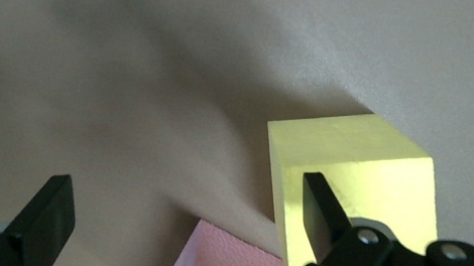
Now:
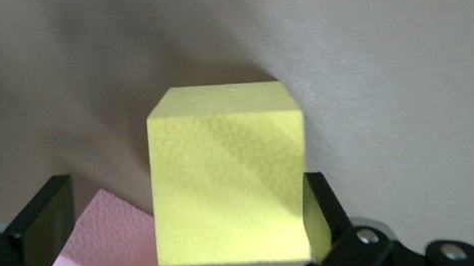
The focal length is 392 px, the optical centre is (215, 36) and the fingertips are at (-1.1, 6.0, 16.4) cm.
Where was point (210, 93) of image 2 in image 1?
[317, 130]
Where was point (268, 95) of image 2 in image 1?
[379, 134]
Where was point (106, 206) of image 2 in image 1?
[211, 237]
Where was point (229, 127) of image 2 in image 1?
[364, 175]
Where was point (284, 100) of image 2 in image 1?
[402, 142]
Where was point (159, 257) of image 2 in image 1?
out of view
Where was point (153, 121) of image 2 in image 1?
[288, 169]
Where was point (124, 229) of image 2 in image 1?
[233, 261]
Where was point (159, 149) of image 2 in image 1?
[295, 196]
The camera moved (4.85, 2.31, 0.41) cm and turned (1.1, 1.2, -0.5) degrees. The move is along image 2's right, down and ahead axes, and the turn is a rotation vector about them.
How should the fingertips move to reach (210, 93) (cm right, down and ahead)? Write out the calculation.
In image 1: (317, 130)
Lens distortion: small
With the camera's turn undone = (317, 130) rotated by (-1.1, -1.2, 0.5) degrees = (308, 138)
Disparity in x = 308 - 210 = 98 px
Pixels from centre = 308 - 215 = 93 px
Depth = (focal length * move right - pixels from centre * move ahead) / disparity = (392 * 4.85 - 93 * 0.41) / 98 = (1901.2 - 38.13) / 98 = 1863.07 / 98 = 19.0 cm
Right of the camera = (x - centre x) * depth / focal length = (210 - 215) * 19.0 / 392 = -0.2 cm
Down from the camera = (y - centre y) * depth / focal length = (93 - 36) * 19.0 / 392 = 2.8 cm
From the fingertips = (right, down, depth) - fingertips = (-0.2, 2.8, 19.0) - (-1.1, 6.0, 16.4) = (0.9, -3.2, 2.6) cm
If I closed now, would that point be between the fingertips? no
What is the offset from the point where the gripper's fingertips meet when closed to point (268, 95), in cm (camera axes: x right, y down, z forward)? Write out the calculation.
In image 1: (379, 134)
Lens distortion: small
With the camera's turn undone = (379, 134) rotated by (-1.1, -1.2, 0.5) degrees = (369, 143)
Disparity in x = 369 - 268 = 101 px
Pixels from centre = 369 - 215 = 154 px
Depth = (focal length * move right - pixels from centre * move ahead) / disparity = (392 * 4.85 - 154 * 0.41) / 101 = (1901.2 - 63.14) / 101 = 1838.06 / 101 = 18.2 cm
Right of the camera = (x - centre x) * depth / focal length = (268 - 215) * 18.2 / 392 = 2.5 cm
Down from the camera = (y - centre y) * depth / focal length = (95 - 36) * 18.2 / 392 = 2.7 cm
From the fingertips = (right, down, depth) - fingertips = (2.5, 2.7, 18.2) - (-1.1, 6.0, 16.4) = (3.6, -3.3, 1.8) cm
If I closed now, would that point be between the fingertips? no
